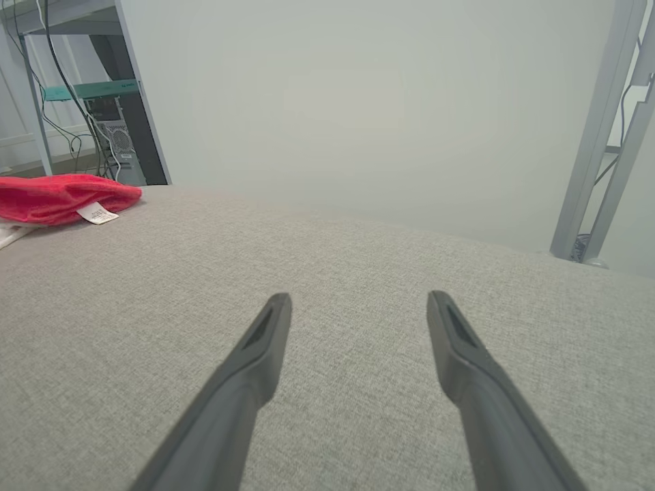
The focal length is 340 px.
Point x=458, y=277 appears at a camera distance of 23.9 centimeters.
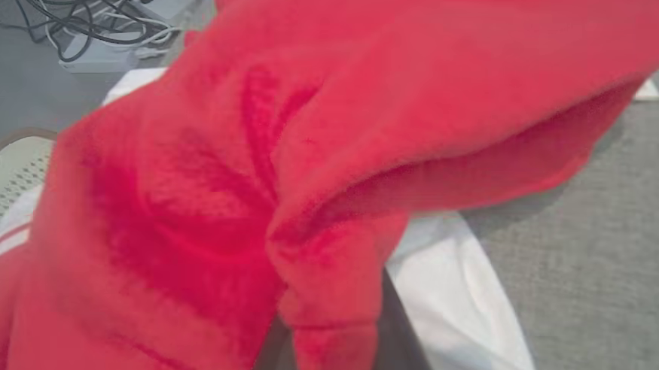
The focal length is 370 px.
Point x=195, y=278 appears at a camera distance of 10.5 centimeters.
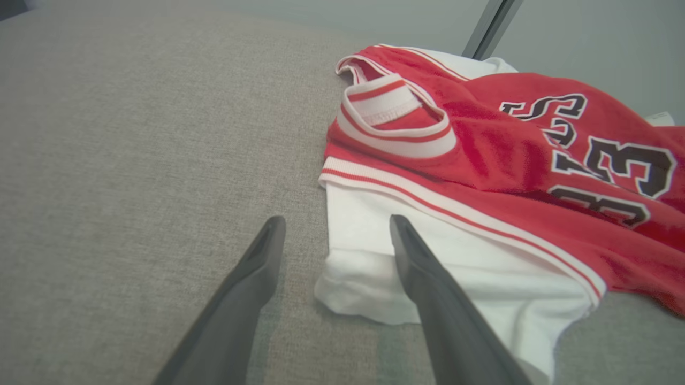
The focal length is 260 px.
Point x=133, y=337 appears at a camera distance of 9.9 centimeters.
